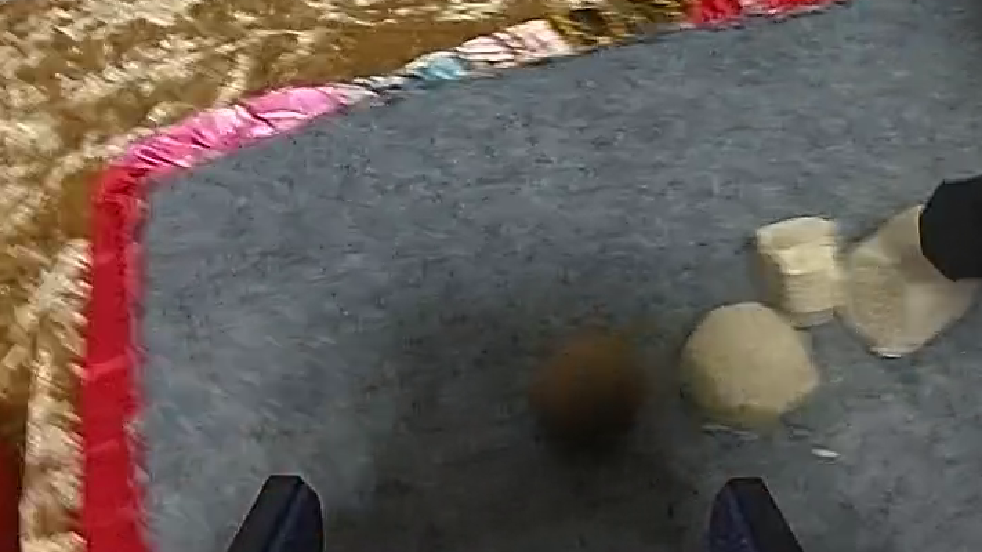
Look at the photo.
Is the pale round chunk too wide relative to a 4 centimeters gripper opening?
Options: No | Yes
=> No
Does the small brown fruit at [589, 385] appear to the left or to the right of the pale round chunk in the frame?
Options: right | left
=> left
